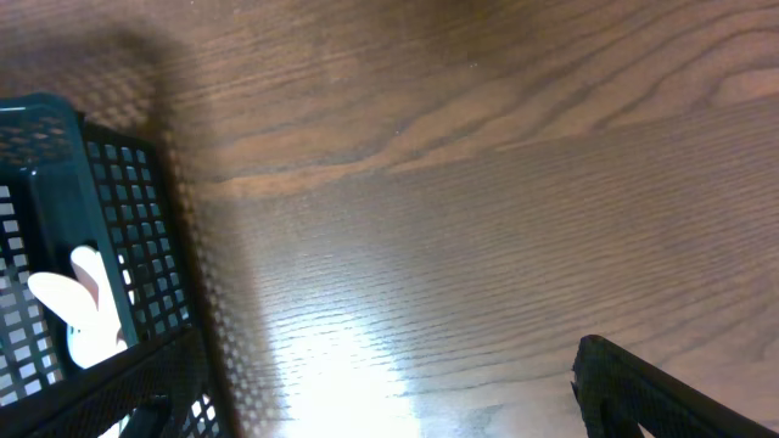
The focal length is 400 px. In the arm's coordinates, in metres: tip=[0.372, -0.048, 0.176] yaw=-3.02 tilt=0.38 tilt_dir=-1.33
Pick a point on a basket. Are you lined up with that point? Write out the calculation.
Basket: pixel (68, 218)
Going straight down, the gripper lands at: (399, 254)
Offset right in the picture: about -0.244 m
Offset up in the picture: about 0.024 m
Picture right, in the arm's axes = (cos(yaw), sin(yaw)) = (cos(-3.02), sin(-3.02)) = (-0.993, -0.121)
Picture up, in the arm's axes = (-sin(yaw), cos(yaw)) = (0.121, -0.993)
Move = offset right * picture right + offset up * picture up = -0.244 * (-0.993, -0.121) + 0.024 * (0.121, -0.993) = (0.245, 0.006) m
Goal = tip + move = (0.372, -0.048) + (0.245, 0.006) = (0.617, -0.042) m
Length of the move = sqrt(0.245^2 + 0.006^2) = 0.245 m
Lined up (within 0.02 m)? 0.245 >= 0.02, so no
